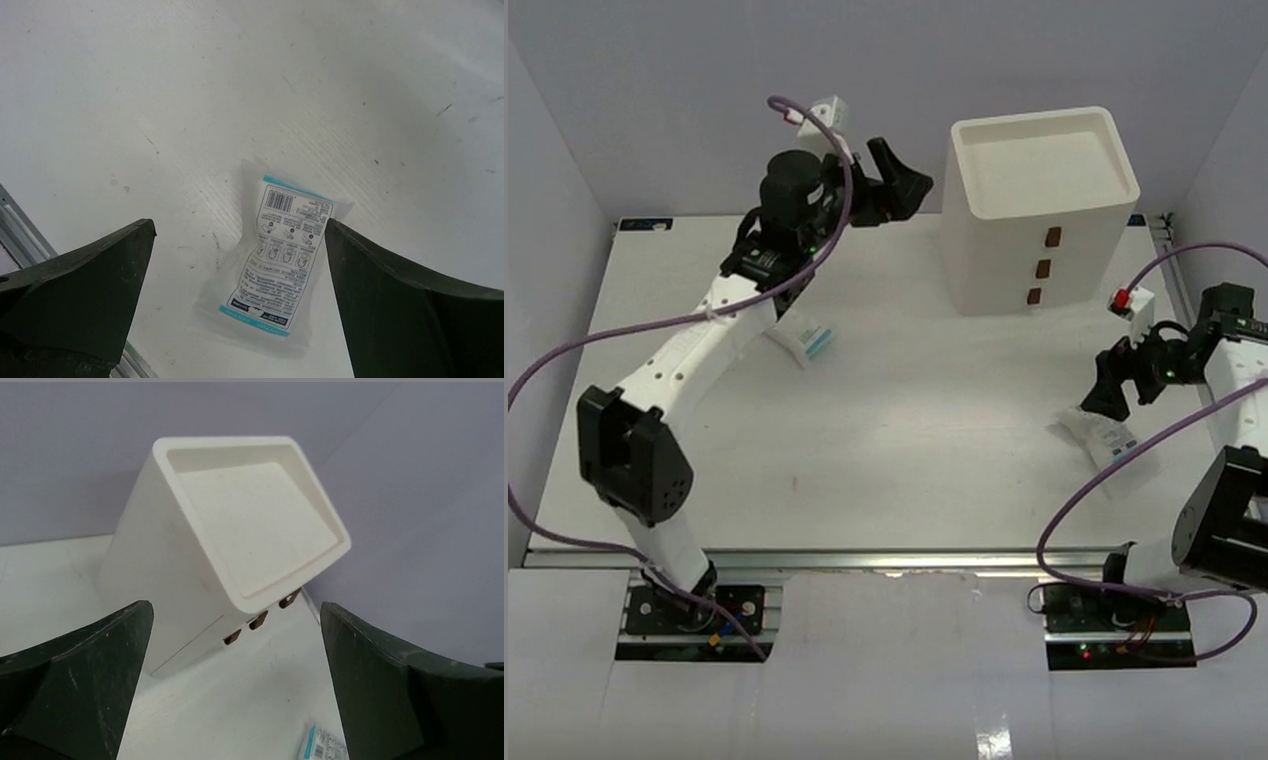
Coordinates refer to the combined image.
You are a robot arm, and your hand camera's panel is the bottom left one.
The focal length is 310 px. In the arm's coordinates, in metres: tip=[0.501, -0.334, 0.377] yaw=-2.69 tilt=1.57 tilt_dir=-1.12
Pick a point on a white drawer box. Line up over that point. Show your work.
White drawer box: pixel (236, 532)
Going straight down, the gripper lands at: (91, 739)
Offset right in the picture ≈ 0.054 m
Offset up in the picture ≈ 0.176 m
Picture right, in the arm's axes = (cos(yaw), sin(yaw)) = (cos(-2.69), sin(-2.69)) = (-0.900, -0.436)
Picture up, in the arm's axes = (-sin(yaw), cos(yaw)) = (0.436, -0.900)
Move = offset right * picture right + offset up * picture up = 0.054 * (-0.900, -0.436) + 0.176 * (0.436, -0.900) = (0.028, -0.182) m
New position = tip + move = (0.501, -0.334) + (0.028, -0.182) = (0.529, -0.516) m
Distance to move = sqrt(0.028^2 + (-0.182)^2) = 0.184 m
Lined up before moving (within 0.02 m)? 0.184 >= 0.02, so no
